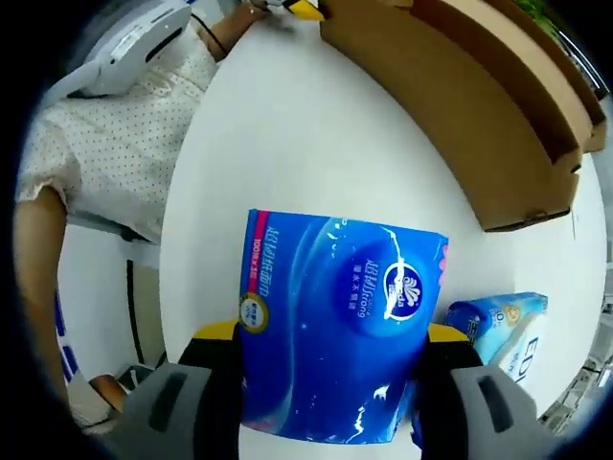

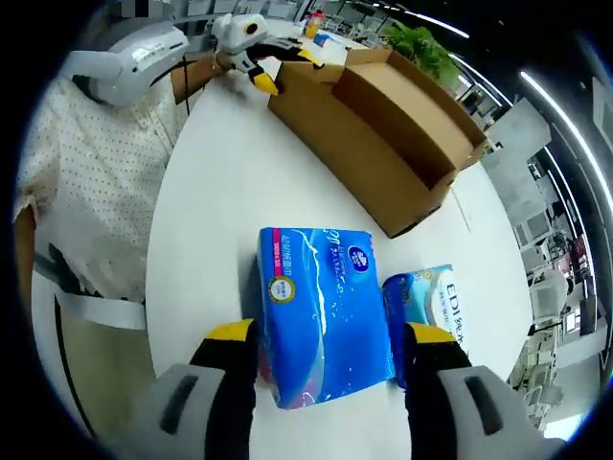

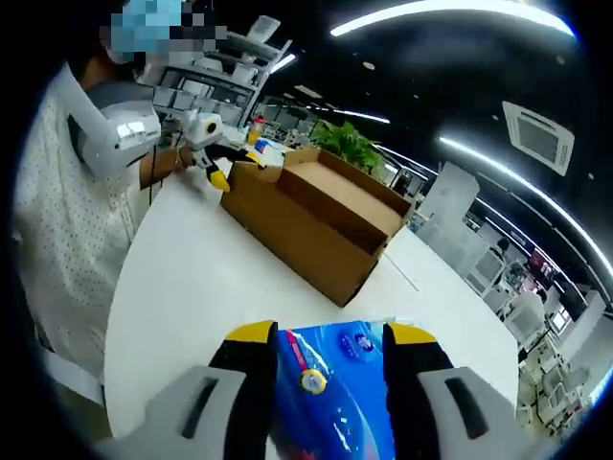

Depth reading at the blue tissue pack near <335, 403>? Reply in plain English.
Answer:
It's 3.9 in away.
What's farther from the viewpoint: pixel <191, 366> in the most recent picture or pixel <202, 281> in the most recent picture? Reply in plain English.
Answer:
Pixel <202, 281> in the most recent picture is the more distant one.
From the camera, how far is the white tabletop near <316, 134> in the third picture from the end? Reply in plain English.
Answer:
It's about 5.9 in away.
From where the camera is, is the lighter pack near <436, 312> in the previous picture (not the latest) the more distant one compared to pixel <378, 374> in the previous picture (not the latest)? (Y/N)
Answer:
Y
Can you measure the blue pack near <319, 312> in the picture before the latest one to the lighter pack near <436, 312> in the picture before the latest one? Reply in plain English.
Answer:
Straight line: 4.9 in.
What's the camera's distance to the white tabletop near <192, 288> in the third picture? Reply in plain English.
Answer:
Close to 7.2 in.
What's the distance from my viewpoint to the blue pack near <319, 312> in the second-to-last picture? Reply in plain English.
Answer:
Close to 5.1 in.
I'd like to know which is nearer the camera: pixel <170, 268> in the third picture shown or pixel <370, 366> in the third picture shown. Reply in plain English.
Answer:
That's pixel <370, 366> in the third picture shown.
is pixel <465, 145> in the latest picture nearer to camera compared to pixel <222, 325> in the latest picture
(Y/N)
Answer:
N
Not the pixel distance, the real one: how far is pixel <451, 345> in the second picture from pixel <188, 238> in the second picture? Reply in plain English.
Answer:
About 8.7 in.
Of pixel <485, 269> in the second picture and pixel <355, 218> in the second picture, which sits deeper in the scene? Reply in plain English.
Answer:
I'd go with pixel <485, 269> in the second picture.
